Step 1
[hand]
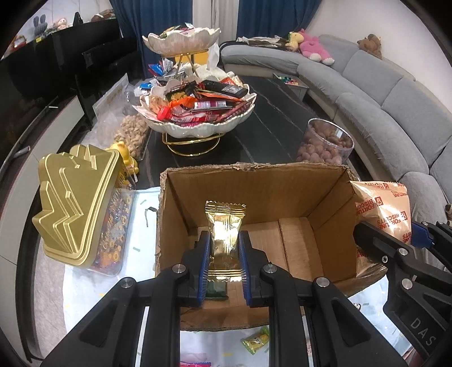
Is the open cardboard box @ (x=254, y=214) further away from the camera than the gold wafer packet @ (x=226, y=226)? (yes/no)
yes
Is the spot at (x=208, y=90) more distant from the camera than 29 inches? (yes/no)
no
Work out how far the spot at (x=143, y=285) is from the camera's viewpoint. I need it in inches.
2.7
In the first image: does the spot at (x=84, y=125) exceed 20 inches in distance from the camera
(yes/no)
yes
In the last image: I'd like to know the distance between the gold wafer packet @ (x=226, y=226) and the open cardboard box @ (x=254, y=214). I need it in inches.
5.9
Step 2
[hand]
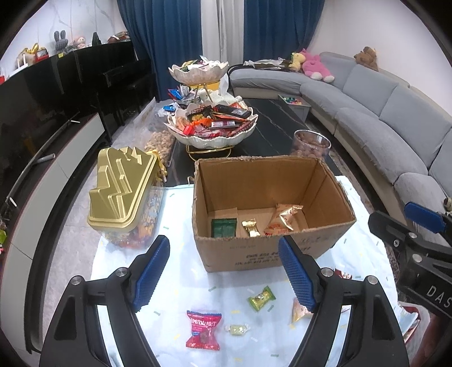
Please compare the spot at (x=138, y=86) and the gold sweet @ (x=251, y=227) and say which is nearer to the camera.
gold sweet @ (x=251, y=227)
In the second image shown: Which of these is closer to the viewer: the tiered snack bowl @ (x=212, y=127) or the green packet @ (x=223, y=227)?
green packet
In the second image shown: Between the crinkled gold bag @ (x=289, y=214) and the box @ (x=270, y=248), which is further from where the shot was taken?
crinkled gold bag
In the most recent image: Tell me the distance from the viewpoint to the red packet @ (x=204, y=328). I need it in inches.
8.3
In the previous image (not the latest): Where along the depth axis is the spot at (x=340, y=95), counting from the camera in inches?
33.2
